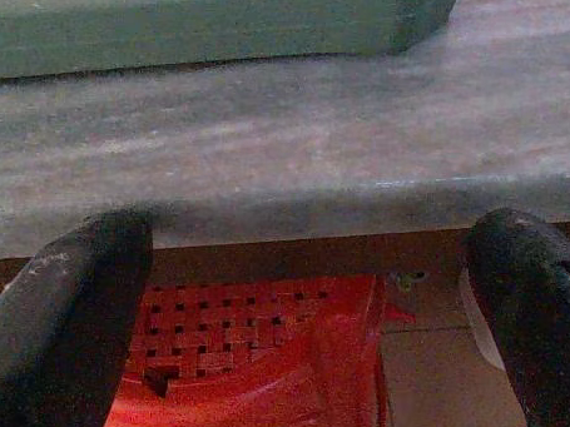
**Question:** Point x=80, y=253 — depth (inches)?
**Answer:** 3.0 inches

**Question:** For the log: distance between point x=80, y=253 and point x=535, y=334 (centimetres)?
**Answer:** 6.9 centimetres

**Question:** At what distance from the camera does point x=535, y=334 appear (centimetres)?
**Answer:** 7.5 centimetres

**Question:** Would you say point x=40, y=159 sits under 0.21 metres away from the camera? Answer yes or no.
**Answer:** yes

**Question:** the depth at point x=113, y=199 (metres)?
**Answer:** 0.096 metres

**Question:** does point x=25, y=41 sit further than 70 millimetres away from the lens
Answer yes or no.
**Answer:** yes

